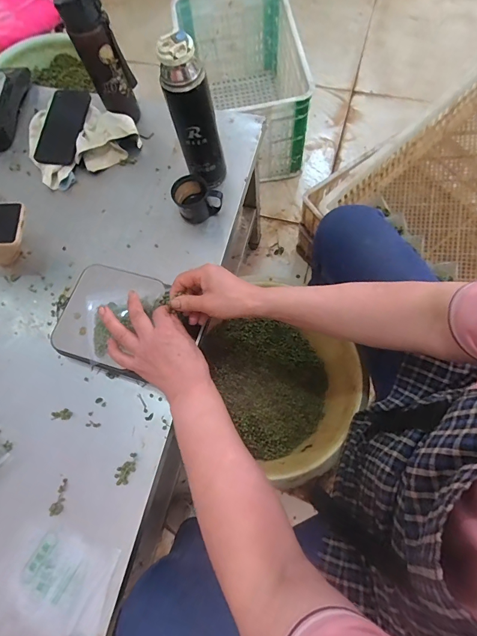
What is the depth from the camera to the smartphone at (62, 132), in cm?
69.3
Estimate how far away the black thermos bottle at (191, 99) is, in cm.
54.7
